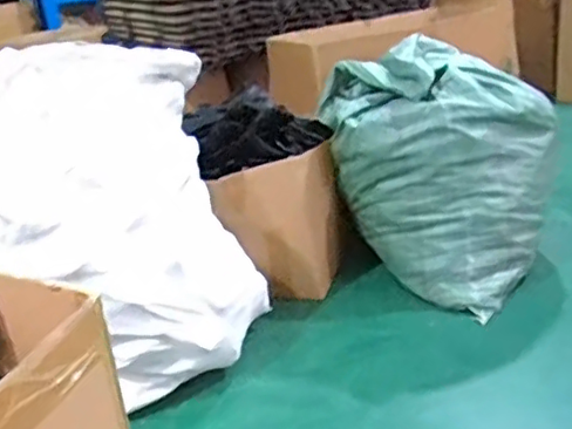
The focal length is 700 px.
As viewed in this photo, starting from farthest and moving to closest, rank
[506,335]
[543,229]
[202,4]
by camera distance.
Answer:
[202,4], [543,229], [506,335]

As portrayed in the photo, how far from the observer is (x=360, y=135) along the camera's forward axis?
64.08 inches

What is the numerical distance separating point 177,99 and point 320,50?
2.043 ft

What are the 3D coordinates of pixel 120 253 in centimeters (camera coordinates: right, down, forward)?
(-31.6, 7.5, 133.4)

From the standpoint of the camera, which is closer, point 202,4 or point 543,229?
point 543,229

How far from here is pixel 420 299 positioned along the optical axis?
1709 millimetres

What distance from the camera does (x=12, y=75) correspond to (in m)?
1.355

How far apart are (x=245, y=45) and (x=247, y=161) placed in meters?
0.572

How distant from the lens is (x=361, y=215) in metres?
1.744

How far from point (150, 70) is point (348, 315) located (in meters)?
0.728

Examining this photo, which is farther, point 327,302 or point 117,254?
point 327,302

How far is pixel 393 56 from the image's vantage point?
1721mm

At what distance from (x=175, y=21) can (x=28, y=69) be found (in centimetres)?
86.2

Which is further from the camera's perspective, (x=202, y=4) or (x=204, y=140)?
(x=202, y=4)

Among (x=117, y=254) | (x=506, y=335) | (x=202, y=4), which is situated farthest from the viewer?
(x=202, y=4)

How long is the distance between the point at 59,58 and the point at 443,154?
0.848m

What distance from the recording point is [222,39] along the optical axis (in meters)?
2.181

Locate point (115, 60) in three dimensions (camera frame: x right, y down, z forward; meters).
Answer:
(-0.339, -0.306, 1.386)

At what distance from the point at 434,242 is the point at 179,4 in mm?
1063

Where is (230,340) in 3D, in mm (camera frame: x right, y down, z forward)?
(-117, 264, 1473)

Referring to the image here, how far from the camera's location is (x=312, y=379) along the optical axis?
4.902ft

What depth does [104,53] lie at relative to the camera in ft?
4.497

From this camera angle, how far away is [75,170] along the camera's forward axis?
50.74 inches
